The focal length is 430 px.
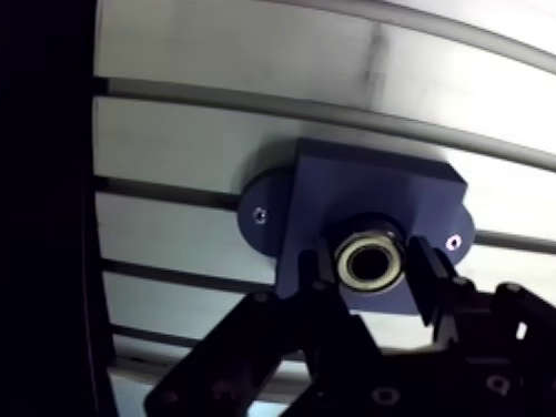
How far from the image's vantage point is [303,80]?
7.03 inches

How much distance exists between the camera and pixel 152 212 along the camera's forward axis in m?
0.211

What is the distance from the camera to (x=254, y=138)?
0.192 metres

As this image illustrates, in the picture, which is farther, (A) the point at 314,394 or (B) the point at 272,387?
(B) the point at 272,387

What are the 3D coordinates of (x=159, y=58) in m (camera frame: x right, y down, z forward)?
(-0.053, -0.066, 0.175)

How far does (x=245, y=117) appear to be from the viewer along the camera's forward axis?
0.616 ft

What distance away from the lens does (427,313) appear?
144 millimetres

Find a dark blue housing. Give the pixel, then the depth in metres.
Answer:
[374, 191], 0.176 metres

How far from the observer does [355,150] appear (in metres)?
0.184

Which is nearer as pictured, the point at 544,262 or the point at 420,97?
the point at 420,97

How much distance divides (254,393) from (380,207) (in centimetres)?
9.7

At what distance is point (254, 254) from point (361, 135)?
82 mm

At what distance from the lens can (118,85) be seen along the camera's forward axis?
188mm

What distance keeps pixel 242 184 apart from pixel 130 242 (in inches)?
2.79

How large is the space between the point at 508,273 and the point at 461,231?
0.056 meters

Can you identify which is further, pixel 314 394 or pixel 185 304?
pixel 185 304

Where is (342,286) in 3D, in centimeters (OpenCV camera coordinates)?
(3.0, 3.6, 19.4)

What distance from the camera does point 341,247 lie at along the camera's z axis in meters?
0.175

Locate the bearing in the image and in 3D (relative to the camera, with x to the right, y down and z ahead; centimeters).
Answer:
(370, 261), at (4.0, 2.3, 18.0)
